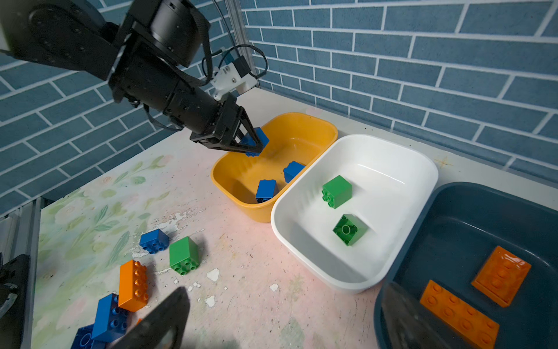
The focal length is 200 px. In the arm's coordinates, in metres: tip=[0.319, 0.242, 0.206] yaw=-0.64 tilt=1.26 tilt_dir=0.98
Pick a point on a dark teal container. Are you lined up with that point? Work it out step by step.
Dark teal container: at (452, 205)
Spot straight below the gripper: below the picture
Gap right in the picture ≈ 0.222 m
Gap up in the picture ≈ 0.144 m
Picture right, in the arm's axes = (cos(yaw), sin(yaw)) = (cos(-0.64), sin(-0.64)) = (0.802, -0.597)
Picture up, in the arm's axes = (-sin(yaw), cos(yaw)) = (0.597, 0.802)
Move = gap right × picture right + gap up × picture up = 0.222 × (0.802, -0.597) + 0.144 × (0.597, 0.802) = (0.264, -0.017) m
Target = tip + move = (0.319, 0.242) + (0.264, -0.017) = (0.583, 0.225) m
Length of the move = √(0.264² + (-0.017)²) = 0.265 m
Lined up (within 0.02 m)? 0.265 ≥ 0.02, so no
